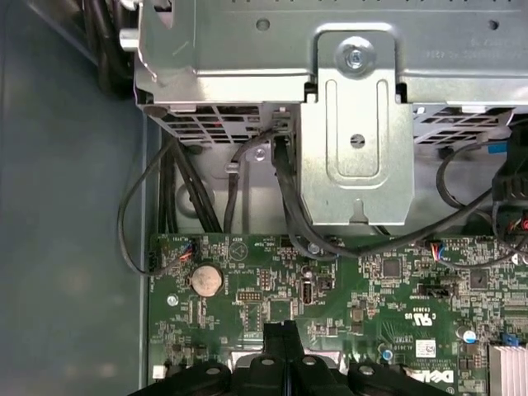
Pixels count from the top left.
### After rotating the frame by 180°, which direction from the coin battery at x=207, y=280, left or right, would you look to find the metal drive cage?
left

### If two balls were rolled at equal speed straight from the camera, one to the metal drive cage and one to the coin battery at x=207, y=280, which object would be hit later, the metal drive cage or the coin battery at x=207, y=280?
the coin battery

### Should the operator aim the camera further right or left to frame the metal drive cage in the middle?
right

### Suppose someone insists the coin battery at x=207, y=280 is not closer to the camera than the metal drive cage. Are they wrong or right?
right

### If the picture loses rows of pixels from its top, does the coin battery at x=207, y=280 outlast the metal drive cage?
yes

